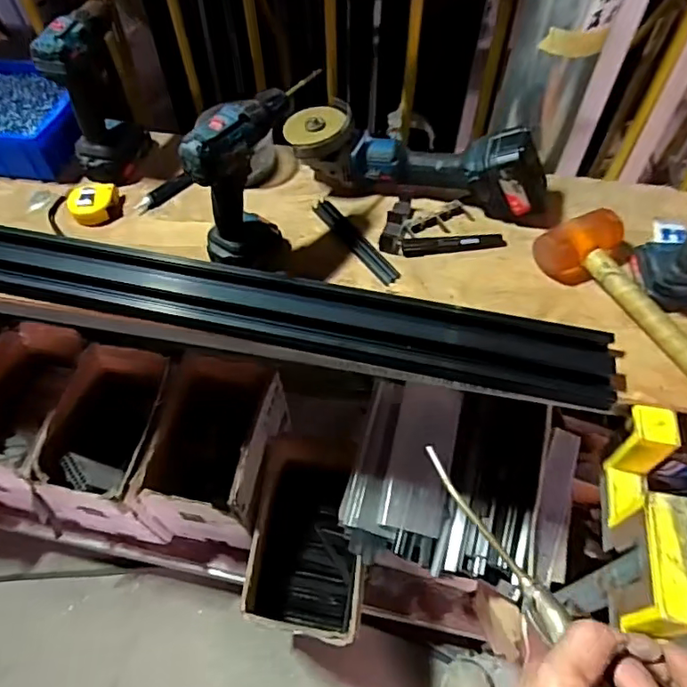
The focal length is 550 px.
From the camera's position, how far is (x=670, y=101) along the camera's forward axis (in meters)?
1.057

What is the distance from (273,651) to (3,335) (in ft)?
3.119

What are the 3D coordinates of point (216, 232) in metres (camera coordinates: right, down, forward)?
(-0.167, -0.146, 0.718)

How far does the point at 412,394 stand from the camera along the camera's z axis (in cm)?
105.6

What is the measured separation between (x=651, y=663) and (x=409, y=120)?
0.931m

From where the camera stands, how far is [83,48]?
2.348ft

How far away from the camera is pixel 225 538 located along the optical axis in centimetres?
124.8

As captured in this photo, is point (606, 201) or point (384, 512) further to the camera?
point (384, 512)

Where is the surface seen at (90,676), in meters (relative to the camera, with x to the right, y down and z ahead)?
(-0.583, 0.766, 1.283)

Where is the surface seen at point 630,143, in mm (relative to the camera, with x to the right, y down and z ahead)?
(583, -407, 1135)

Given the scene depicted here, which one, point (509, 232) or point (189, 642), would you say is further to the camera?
point (189, 642)

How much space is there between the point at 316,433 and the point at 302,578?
305 millimetres

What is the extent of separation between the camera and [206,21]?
1.097 m

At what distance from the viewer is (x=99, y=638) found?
1321mm

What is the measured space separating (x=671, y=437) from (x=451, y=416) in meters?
0.447

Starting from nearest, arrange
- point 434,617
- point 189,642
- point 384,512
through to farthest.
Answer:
point 384,512 < point 434,617 < point 189,642

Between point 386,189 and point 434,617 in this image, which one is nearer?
point 386,189

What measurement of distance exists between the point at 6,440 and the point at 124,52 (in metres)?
1.148

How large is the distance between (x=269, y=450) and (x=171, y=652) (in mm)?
598

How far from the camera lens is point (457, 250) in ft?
2.557

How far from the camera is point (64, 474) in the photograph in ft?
3.459

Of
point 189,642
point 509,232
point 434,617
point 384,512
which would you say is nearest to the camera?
point 509,232

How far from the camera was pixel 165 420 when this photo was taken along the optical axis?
107.9 centimetres
